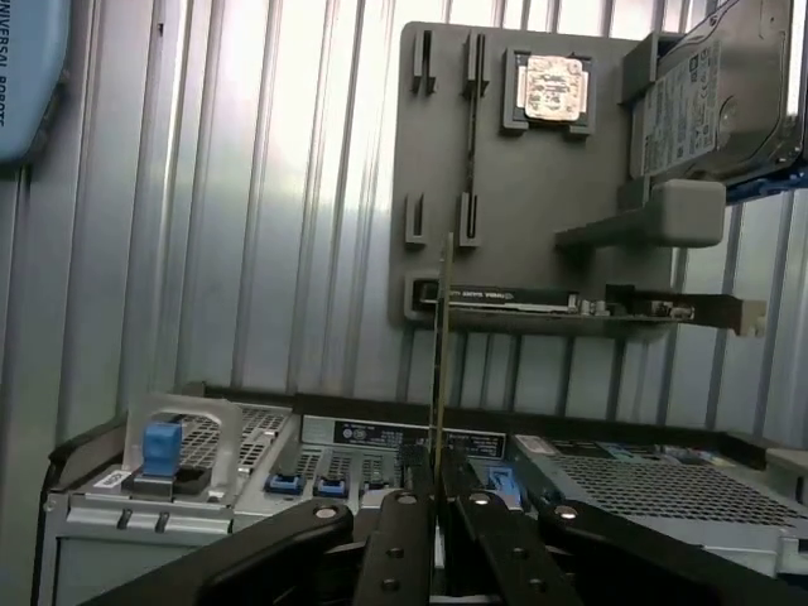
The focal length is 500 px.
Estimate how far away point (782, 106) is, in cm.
22.2
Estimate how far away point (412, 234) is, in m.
0.338
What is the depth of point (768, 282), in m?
0.377
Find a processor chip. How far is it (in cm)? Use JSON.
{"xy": [553, 78], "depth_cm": 34.0}
